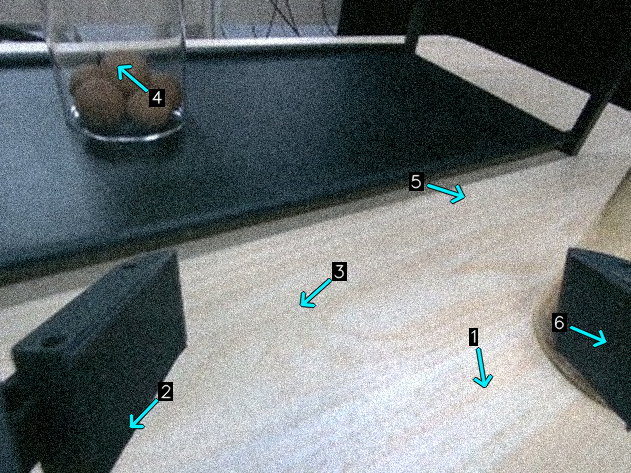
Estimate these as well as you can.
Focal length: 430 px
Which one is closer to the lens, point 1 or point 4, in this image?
Point 1.

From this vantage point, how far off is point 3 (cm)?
16.9 cm.

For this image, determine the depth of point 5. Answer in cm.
24.8 cm.

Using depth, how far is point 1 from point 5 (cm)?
12.7 cm.

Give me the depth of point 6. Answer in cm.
7.9 cm.

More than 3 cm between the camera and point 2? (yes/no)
Yes.

